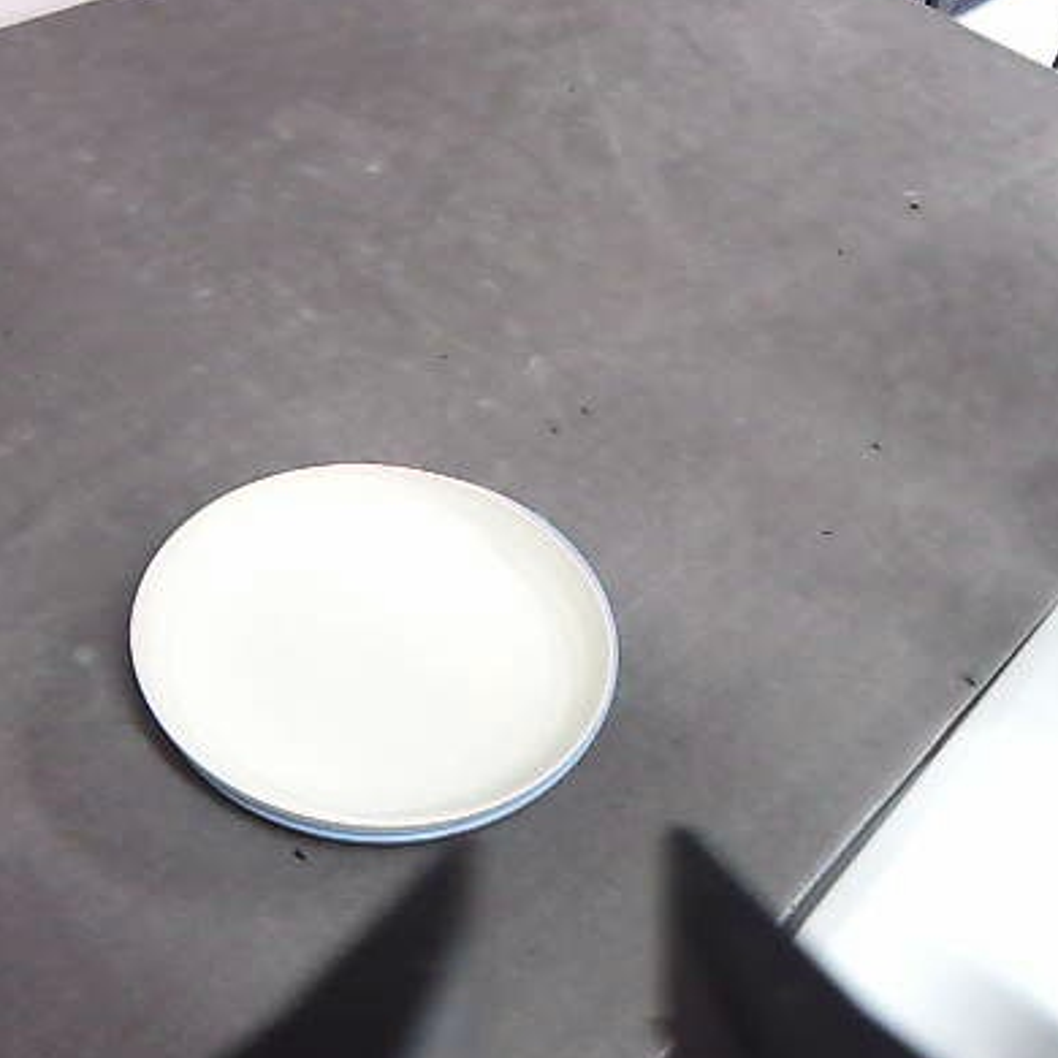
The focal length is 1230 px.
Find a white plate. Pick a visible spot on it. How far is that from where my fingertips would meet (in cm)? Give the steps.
Where the fingertips would meet: pixel (587, 866), depth: about 12.3 cm
White plate: pixel (370, 647), depth: about 54.7 cm
Forward = object depth - fingertip depth = 54.7 - 12.3 = 42.4 cm
Right of the fingertips: about -9.3 cm
Down from the fingertips: about 0.4 cm
Distance = sqrt(forward^2 + right^2 + down^2) = sqrt(42.4^2 + (-9.3)^2 + 0.4^2) = 43.4 cm
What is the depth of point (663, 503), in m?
0.639
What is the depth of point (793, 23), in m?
1.024
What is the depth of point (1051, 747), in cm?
56.9
